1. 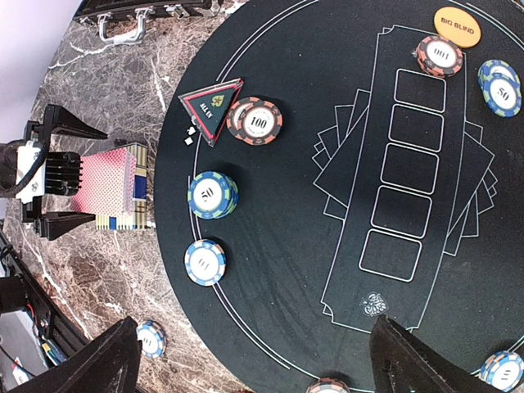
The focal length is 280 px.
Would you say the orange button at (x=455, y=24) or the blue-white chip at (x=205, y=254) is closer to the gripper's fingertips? The blue-white chip.
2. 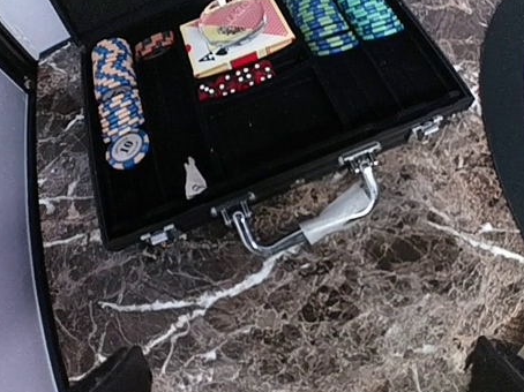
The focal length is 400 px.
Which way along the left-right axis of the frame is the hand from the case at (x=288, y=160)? Right.
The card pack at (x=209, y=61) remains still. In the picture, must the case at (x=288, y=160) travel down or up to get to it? Up.
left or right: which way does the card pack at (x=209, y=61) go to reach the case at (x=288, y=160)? Right.
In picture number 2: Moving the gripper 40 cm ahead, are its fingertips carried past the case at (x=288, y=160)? Yes.
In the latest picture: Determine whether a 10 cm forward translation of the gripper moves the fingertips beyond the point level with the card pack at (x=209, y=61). No.
